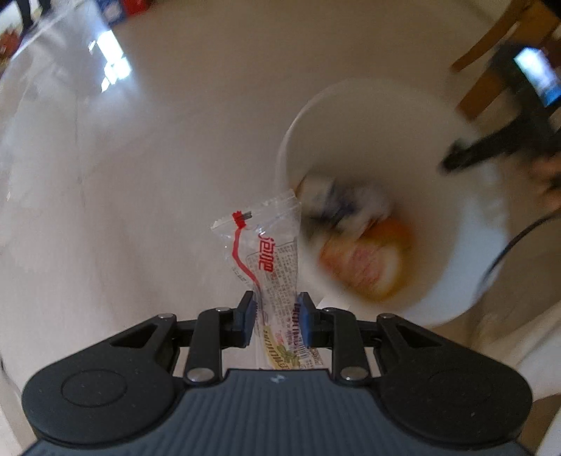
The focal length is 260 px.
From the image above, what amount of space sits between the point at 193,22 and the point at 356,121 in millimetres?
752

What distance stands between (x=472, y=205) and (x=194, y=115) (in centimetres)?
57.2

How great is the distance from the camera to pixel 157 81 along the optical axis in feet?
1.827

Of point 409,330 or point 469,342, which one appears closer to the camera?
point 409,330

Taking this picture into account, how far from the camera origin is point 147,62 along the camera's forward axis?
1.879 feet

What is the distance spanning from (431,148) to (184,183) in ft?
1.481

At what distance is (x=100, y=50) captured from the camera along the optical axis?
59.8 centimetres

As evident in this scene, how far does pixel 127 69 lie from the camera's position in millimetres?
571

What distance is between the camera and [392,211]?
402 millimetres

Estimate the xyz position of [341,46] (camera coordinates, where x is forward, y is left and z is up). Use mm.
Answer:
(583, -173, 544)

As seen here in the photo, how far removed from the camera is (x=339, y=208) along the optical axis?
35.2 cm

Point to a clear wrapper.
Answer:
(267,256)

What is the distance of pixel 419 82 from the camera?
565 mm

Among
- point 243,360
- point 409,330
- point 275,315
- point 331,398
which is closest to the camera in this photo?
point 331,398

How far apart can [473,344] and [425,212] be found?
0.343 m

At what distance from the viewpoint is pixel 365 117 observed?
27.9cm

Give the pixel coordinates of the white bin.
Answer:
[298, 133]

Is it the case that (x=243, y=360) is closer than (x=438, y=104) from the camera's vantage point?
Yes

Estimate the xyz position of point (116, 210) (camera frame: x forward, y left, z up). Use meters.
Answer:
(0.490, 0.362, 0.058)
